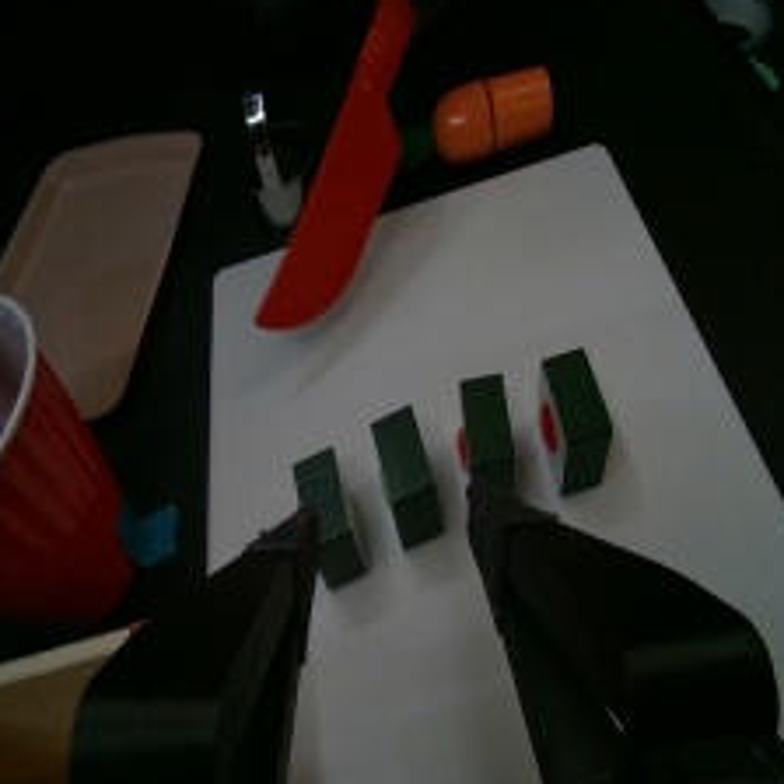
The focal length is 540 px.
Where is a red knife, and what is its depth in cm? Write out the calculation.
Pixel: (362, 162)
Edge pixels: (326, 152), (388, 176)
Size in pixels = sqrt((388 - 326)^2 + (176 - 152)^2) = 66 px
True size ≈ 3.8 cm
Depth = focal length * true size / size in pixels = 540 * 3.8 / 66 = 31.1 cm
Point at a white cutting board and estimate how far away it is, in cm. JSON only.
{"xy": [414, 750], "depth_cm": 20.9}
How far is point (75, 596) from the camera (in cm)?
23.8
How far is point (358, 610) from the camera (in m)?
0.24
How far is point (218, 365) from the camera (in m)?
0.31
